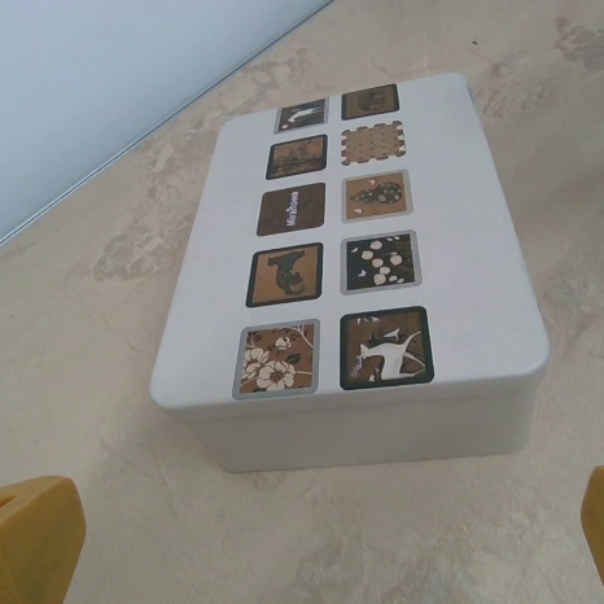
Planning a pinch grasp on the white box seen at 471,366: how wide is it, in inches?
about 7.0 inches

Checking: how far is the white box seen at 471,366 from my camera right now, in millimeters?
about 205 millimeters

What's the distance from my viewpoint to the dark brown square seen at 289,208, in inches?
about 11.6 inches

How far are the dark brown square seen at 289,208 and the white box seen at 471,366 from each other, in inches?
about 5.7 inches

